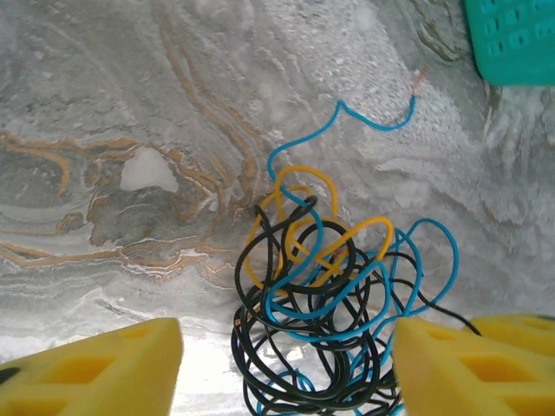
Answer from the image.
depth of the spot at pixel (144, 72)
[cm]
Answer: 13.2 cm
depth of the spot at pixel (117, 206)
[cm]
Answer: 13.2 cm
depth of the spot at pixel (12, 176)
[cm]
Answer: 11.9 cm
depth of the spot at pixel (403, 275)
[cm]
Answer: 18.6 cm
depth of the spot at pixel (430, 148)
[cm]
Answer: 18.7 cm
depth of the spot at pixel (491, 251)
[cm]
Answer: 21.0 cm
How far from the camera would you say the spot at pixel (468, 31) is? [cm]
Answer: 19.1 cm
